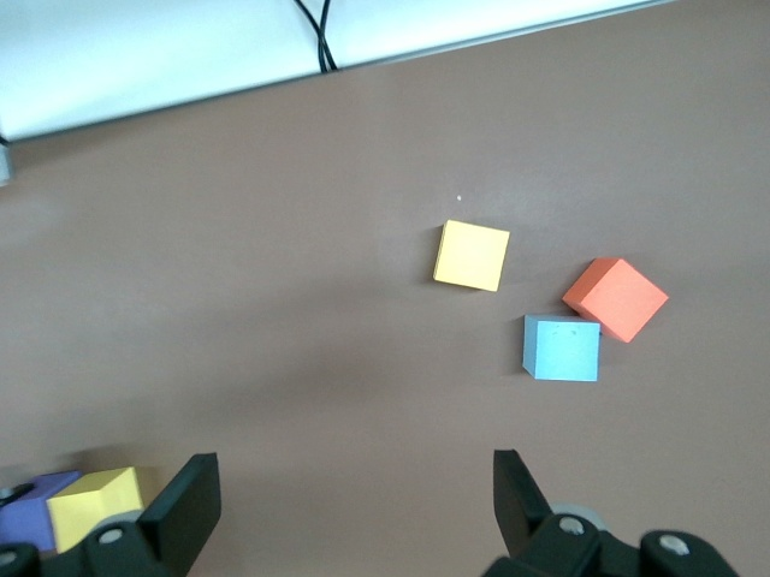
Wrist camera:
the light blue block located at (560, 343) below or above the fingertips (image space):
above
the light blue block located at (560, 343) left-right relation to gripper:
right
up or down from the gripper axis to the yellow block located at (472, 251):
up
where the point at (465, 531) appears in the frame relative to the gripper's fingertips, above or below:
below
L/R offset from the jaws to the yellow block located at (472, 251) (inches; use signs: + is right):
3.8
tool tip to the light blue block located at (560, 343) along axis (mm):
295
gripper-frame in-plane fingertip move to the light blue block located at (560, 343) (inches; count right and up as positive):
(7.3, -1.1)
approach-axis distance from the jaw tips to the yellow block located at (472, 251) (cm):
30.6
